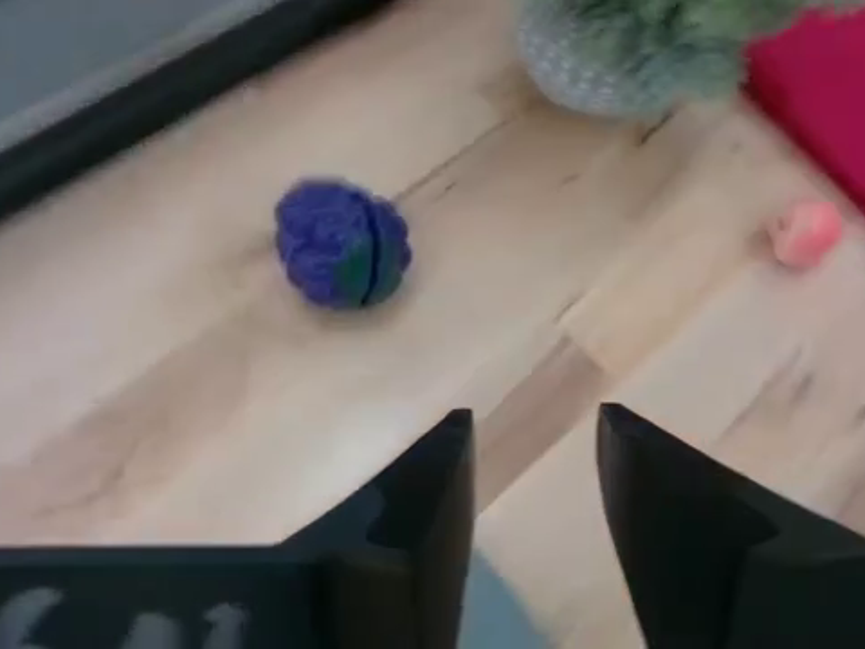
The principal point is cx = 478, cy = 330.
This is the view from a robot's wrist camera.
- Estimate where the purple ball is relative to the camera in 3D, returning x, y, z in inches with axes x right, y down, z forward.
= (-2.0, -1.2, 8.4)
